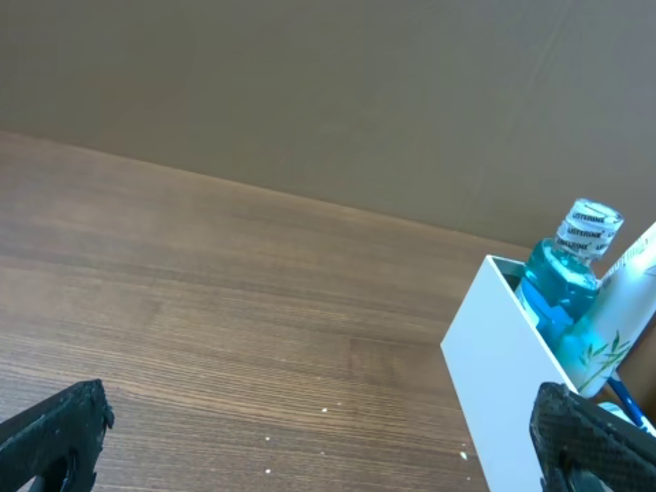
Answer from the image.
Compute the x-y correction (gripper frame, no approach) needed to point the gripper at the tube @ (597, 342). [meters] 0.199m right; 0.128m down
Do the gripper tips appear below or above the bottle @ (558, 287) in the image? below
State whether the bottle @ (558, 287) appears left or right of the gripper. right
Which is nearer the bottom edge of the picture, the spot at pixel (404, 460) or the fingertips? the spot at pixel (404, 460)
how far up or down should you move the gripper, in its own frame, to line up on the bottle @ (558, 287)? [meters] 0.089m down
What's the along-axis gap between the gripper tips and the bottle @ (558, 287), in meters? about 0.194m
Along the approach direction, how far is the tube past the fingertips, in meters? about 0.183m
